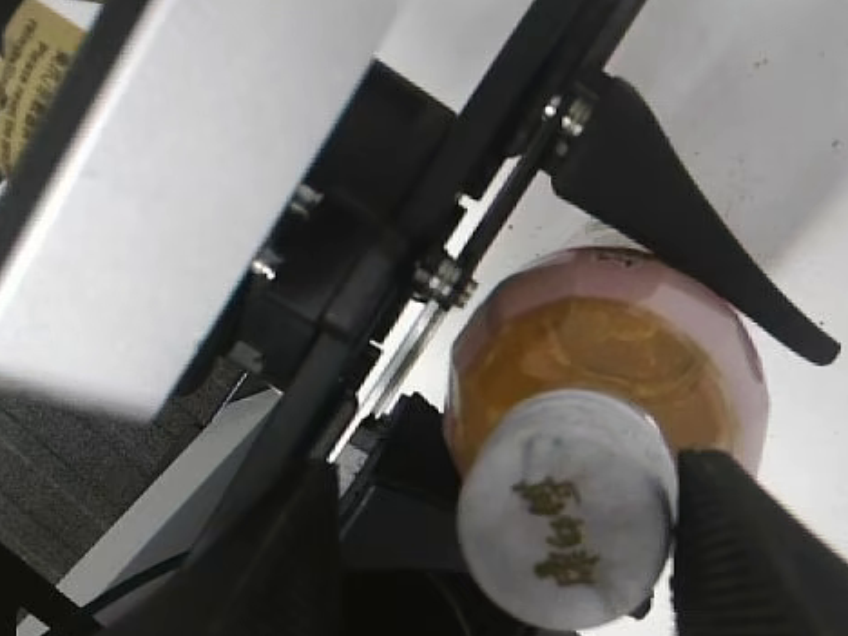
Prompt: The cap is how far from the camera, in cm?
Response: It's about 12.0 cm away.

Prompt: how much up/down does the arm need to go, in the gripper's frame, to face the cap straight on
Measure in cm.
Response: Just 0.2 cm up.

